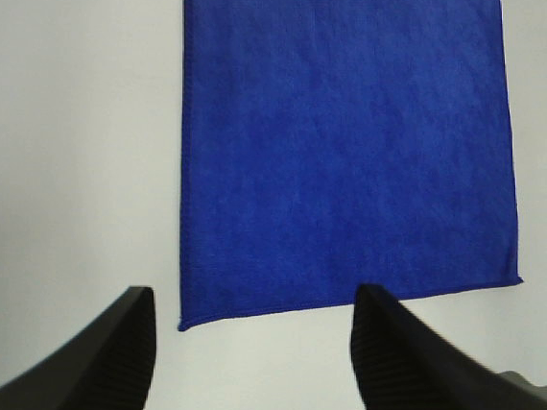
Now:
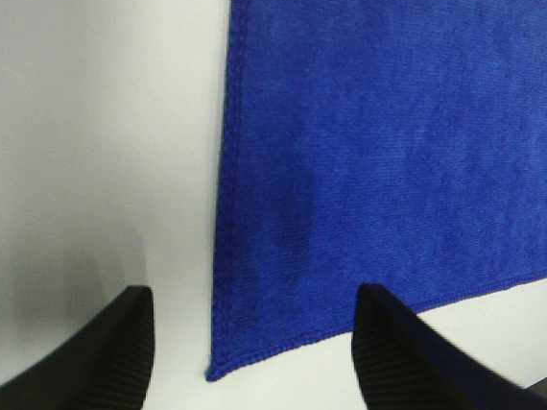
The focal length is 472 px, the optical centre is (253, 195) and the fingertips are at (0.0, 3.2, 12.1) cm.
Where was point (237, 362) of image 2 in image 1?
[196, 320]
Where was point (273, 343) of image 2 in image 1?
[216, 312]
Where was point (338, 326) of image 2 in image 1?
[259, 308]
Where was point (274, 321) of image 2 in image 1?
[217, 299]
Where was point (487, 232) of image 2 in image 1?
[361, 259]
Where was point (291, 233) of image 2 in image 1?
[223, 248]
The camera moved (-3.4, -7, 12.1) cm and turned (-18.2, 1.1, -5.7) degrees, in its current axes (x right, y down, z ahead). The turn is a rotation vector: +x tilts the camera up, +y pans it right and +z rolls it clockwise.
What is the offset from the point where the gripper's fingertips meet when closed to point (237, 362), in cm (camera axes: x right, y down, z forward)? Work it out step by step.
Same point in image 1: (196, 320)
Lens distortion: small
Without the rotation = (196, 320) rotated by (18.2, -1.1, 5.7) degrees = (184, 161)
Shift in y = 161 - 362 = -201 px
Pixels from centre = 161 - 195 = -34 px
Depth = (focal length * move down - pixels from centre * move ahead) / shift = (472 * (-7) - (-34) * 12.1) / (-201) = (-3304 - (-411.4)) / (-201) = -2892.6 / (-201) = 14.4 cm
Right of the camera = (x - centre x) * depth / focal length = (237 - 253) * 14.4 / 472 = -0.5 cm
Down from the camera = (y - centre y) * depth / focal length = (362 - 195) * 14.4 / 472 = 5.1 cm
Offset = (right, down, depth) - fingertips = (-0.5, 5.1, 14.4) - (0.0, 3.2, 12.1) = (-0.5, 1.9, 2.3) cm
Would the fingertips close on that exact spot? no
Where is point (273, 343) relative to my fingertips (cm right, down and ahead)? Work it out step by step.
Same point in image 1: (216, 312)
Lens distortion: small
Without the rotation = (216, 312) rotated by (18.2, -1.1, 5.7) degrees = (204, 155)
Shift in y = 155 - 343 = -188 px
Pixels from centre = 155 - 195 = -40 px
Depth = (focal length * move down - pixels from centre * move ahead) / shift = (472 * (-7) - (-40) * 12.1) / (-188) = (-3304 - (-484)) / (-188) = -2820 / (-188) = 15.0 cm
Right of the camera = (x - centre x) * depth / focal length = (273 - 253) * 15.0 / 472 = 0.6 cm
Down from the camera = (y - centre y) * depth / focal length = (343 - 195) * 15.0 / 472 = 4.7 cm
Offset = (right, down, depth) - fingertips = (0.6, 4.7, 15.0) - (0.0, 3.2, 12.1) = (0.6, 1.5, 2.9) cm
Would the fingertips close on that exact spot? no
